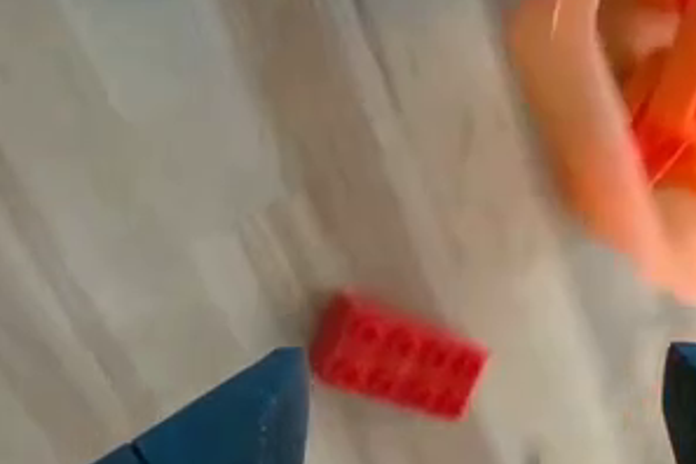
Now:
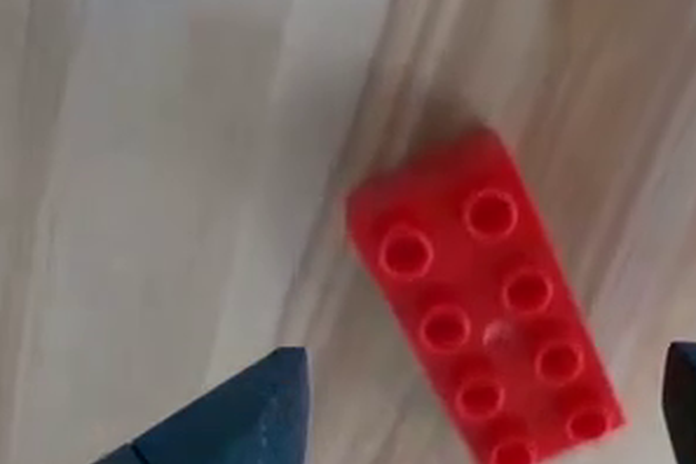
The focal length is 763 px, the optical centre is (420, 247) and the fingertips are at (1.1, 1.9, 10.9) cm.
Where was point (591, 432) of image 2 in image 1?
[478, 368]
